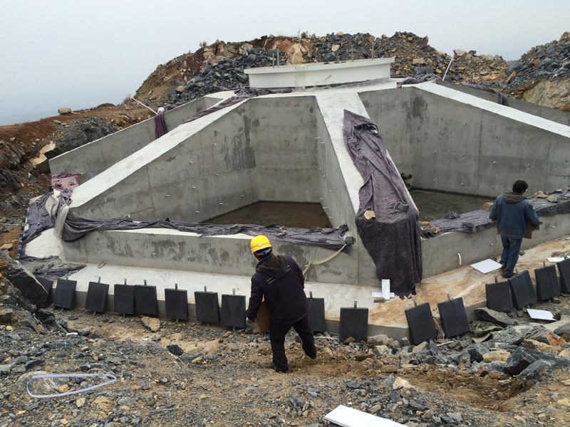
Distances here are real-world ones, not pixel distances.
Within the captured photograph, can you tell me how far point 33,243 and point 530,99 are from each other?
46.1ft

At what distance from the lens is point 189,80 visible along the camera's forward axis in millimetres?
18625

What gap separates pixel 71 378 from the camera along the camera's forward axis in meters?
3.54

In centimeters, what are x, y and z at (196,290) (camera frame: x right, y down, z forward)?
(-133, 116, 694)

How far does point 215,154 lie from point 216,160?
0.15 metres

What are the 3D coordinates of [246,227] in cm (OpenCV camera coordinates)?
(-60, 22, 727)

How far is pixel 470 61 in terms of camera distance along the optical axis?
19.0m

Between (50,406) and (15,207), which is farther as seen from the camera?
(15,207)

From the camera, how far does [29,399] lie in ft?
10.6

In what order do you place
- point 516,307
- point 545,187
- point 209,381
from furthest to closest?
point 545,187, point 516,307, point 209,381

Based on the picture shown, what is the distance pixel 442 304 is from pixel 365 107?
21.5 ft

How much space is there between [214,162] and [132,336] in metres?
5.24

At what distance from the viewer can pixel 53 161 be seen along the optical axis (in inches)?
480

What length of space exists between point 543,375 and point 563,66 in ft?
42.7

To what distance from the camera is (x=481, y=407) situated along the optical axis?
3344mm

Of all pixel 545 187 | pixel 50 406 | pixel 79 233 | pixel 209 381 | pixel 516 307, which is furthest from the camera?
pixel 545 187

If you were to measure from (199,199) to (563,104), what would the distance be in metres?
10.1

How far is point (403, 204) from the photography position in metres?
6.38

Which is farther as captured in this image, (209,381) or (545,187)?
(545,187)

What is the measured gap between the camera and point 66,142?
13820 millimetres

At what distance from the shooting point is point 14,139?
13023 mm

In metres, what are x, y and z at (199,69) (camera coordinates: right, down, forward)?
(-3.62, -6.14, 19.67)

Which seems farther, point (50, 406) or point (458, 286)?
point (458, 286)
